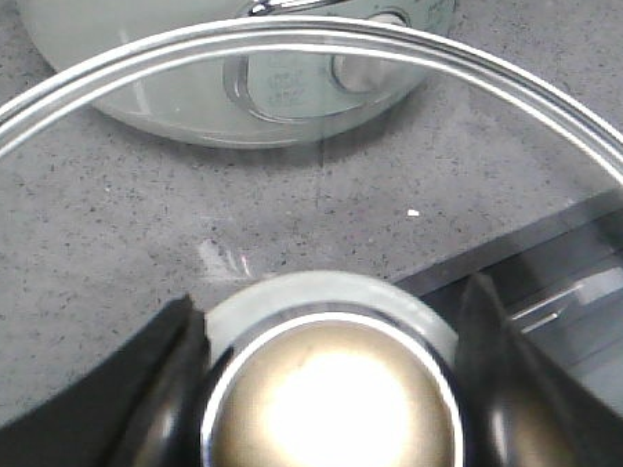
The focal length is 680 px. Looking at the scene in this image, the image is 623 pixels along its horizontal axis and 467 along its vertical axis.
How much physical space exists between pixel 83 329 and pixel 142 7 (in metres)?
0.144

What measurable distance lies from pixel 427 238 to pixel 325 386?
0.848 feet

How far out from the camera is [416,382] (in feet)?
0.342

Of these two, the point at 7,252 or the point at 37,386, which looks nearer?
the point at 37,386

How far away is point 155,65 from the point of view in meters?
0.172

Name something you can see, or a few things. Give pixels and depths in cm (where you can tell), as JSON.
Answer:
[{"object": "pot", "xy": [183, 54], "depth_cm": 17.5}, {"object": "glass lid", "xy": [485, 82]}]

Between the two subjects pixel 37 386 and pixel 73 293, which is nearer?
pixel 37 386

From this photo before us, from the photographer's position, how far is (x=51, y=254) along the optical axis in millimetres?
335

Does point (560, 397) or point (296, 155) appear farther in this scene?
point (296, 155)

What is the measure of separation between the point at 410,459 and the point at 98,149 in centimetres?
31.0

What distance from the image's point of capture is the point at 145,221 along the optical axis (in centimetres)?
34.9

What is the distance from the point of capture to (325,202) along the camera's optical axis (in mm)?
362

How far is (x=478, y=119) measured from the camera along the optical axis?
1.322 feet

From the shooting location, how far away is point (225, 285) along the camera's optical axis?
33.2 cm

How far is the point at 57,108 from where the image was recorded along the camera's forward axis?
162 millimetres

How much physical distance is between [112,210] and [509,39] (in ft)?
0.914

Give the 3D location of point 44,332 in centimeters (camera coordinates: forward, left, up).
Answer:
(31.4, 11.9, -4.4)

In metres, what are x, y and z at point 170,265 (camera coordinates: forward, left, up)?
(0.335, 0.068, -0.016)
